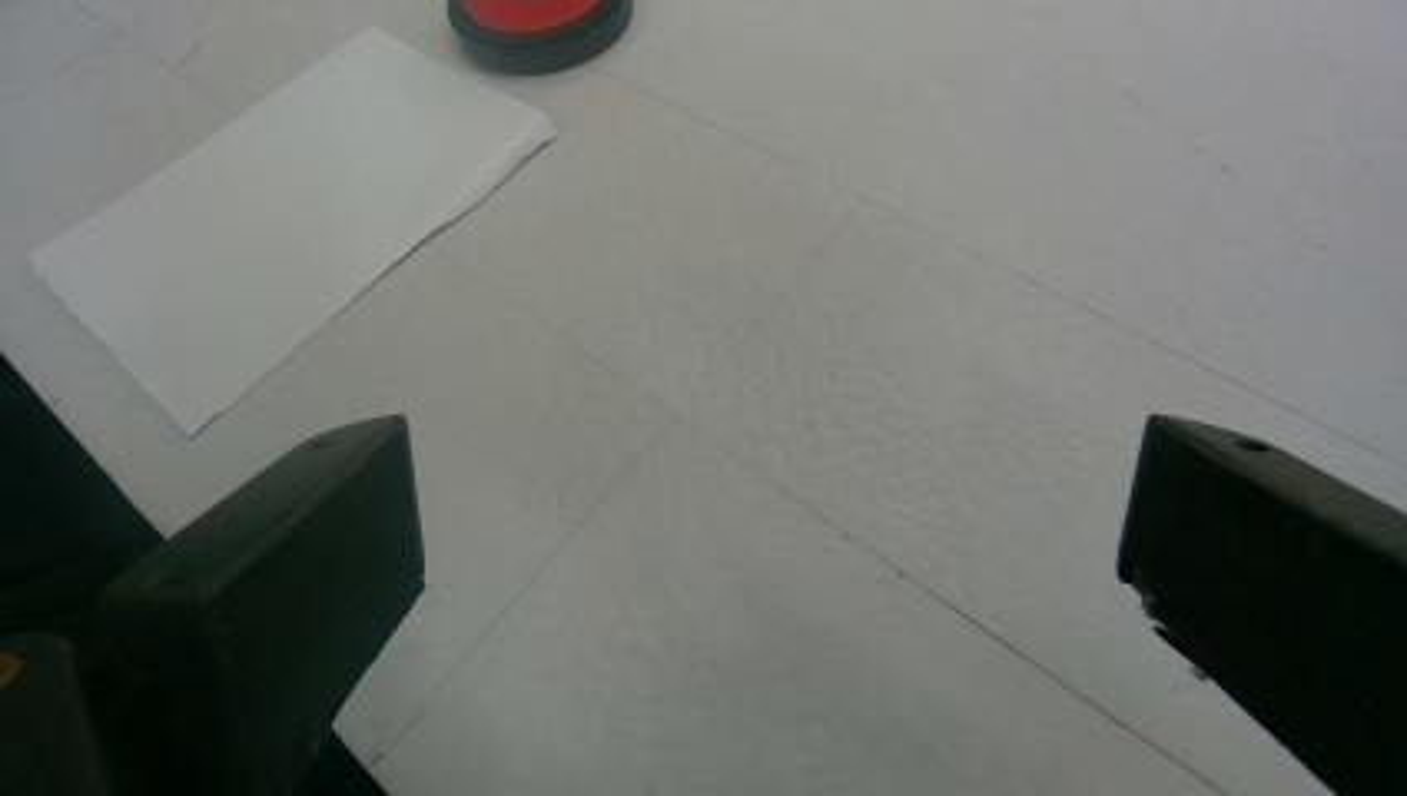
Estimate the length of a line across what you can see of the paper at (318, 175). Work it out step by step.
Real size ≈ 14.4 cm
Edges: (109, 347), (446, 71)
Apparent size = √((446 - 109)² + (347 - 71)²) = 436 px
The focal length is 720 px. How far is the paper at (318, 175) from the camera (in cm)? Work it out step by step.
Depth = focal length × real size / apparent size = 720 × 14.4 / 436 = 23.8 cm
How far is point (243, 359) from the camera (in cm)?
21.4
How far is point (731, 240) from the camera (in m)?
0.219
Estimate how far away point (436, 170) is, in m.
0.243
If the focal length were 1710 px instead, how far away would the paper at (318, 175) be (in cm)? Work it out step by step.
Depth = focal length × real size / apparent size = 1710 × 14.4 / 436 = 56.5 cm
